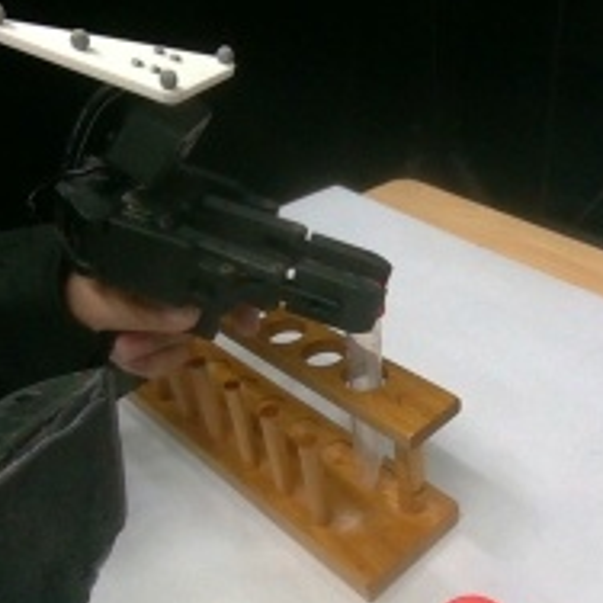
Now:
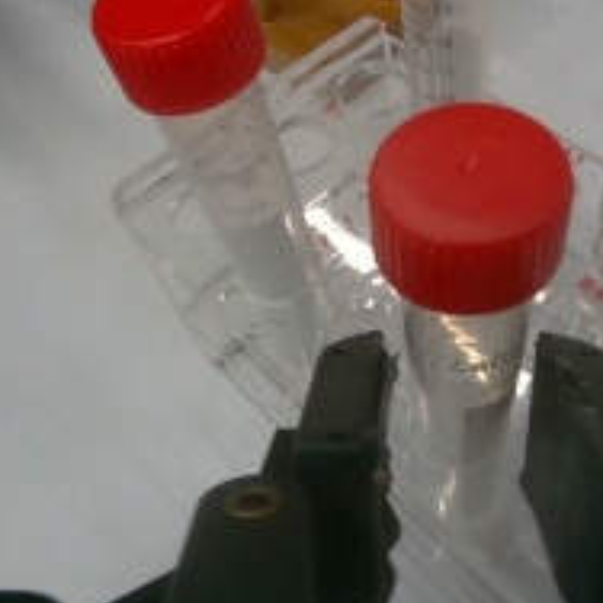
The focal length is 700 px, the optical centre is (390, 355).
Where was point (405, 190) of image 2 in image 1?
moved
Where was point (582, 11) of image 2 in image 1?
[560, 524]
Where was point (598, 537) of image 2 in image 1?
on the gripper
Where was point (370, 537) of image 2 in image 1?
out of view
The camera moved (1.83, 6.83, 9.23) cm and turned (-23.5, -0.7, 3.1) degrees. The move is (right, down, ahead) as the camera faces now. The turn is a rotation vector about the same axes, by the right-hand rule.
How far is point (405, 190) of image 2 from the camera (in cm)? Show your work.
In image 1: it moved, so can't triangulate
Depth ≈ 5.6 cm
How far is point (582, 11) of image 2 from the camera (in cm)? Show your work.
In image 1: (560, 524)
Lens distortion: small
With the camera's turn undone = (560, 524) rotated by (23.5, 0.7, -3.1) degrees = (568, 223)
Parallax in y = 223 - 11 = 212 px
Pixels from centre = 223 - 355 = -132 px
Depth = (focal length · move down - pixels from centre · move ahead) / parallax = (700 · 6.83 - (-132) · 9.23) / 212 = (4781 - (-1218.36)) / 212 = 5999.36 / 212 = 28.3 cm
